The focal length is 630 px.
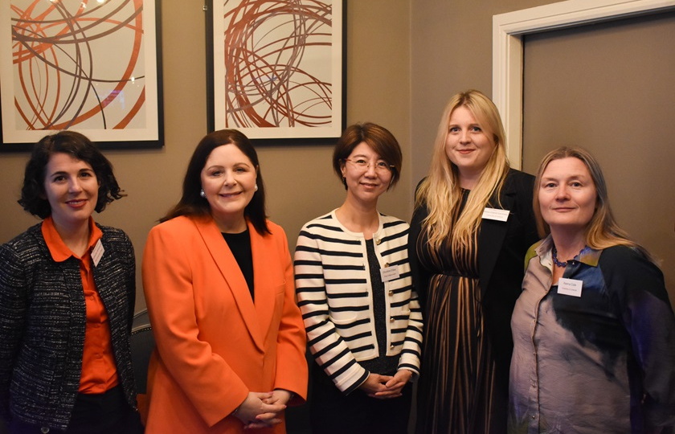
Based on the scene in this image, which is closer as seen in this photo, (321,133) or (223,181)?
(223,181)

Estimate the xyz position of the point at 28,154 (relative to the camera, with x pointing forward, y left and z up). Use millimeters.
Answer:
(2564, 1266, 255)

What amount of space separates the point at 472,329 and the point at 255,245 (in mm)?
822

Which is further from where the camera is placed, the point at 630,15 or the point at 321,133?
the point at 321,133

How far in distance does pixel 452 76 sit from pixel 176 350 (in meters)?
2.07

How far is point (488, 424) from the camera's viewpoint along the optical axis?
221cm

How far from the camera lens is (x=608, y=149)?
2711 mm

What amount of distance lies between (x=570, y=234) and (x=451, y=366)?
2.20 ft

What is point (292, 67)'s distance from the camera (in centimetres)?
307

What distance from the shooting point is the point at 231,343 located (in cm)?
198

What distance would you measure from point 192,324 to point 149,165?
110cm

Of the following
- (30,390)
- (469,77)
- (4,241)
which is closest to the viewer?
(30,390)

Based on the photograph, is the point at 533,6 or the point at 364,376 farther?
the point at 533,6

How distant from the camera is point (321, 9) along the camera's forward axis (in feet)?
10.2

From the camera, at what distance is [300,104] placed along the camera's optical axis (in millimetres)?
3104

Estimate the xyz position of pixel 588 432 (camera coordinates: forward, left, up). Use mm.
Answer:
(1829, -734, -631)

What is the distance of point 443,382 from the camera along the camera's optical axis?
229 cm

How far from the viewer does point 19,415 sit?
5.82ft

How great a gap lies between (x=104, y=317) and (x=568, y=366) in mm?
1383

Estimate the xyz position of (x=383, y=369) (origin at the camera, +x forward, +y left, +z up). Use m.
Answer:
(2.28, -0.17, -0.55)

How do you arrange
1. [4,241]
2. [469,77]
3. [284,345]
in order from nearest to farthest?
[284,345] < [4,241] < [469,77]

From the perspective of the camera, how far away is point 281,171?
10.2 feet

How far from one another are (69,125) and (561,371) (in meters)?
2.11
